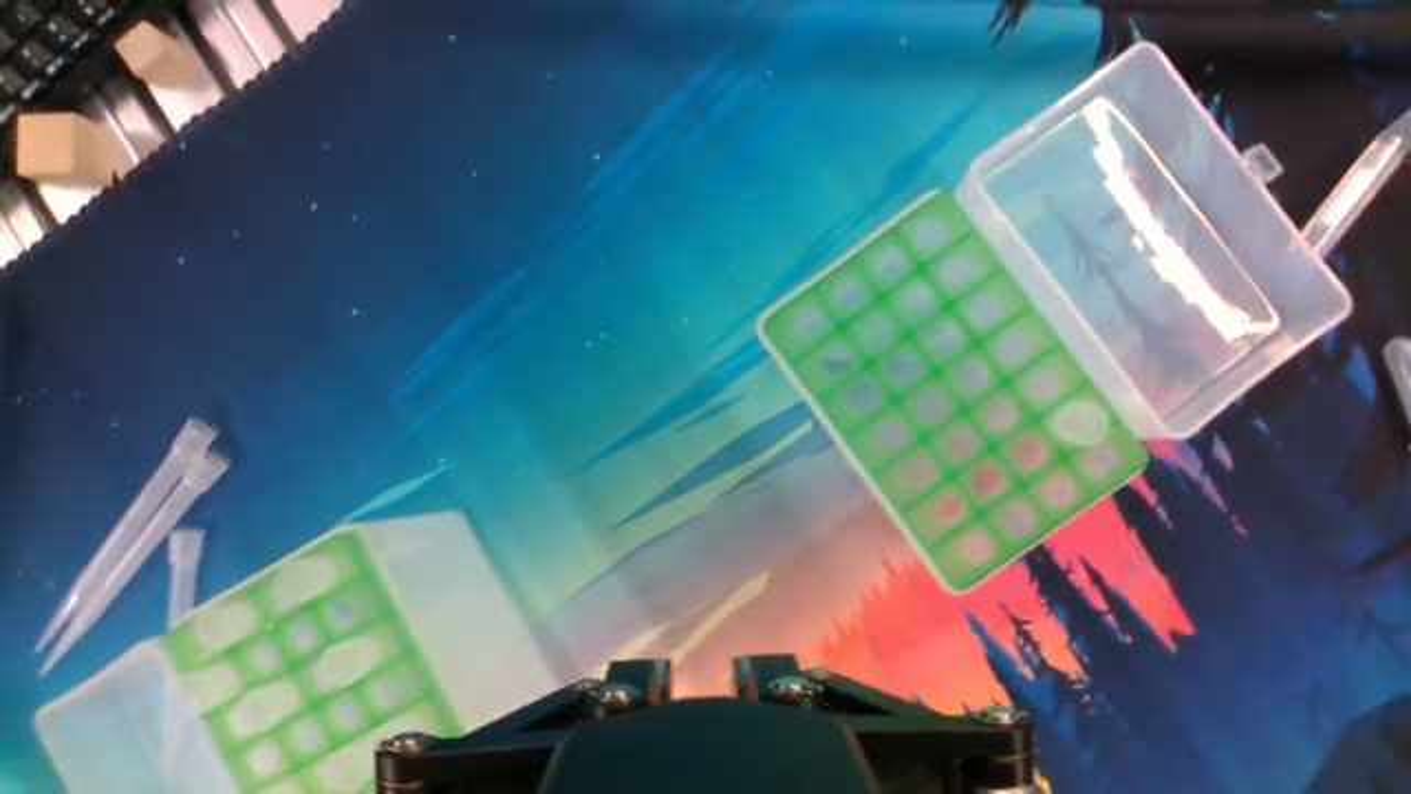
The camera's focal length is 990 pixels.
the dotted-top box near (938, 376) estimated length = 12 cm
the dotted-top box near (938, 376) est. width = 8 cm
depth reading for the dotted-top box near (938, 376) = 36 cm
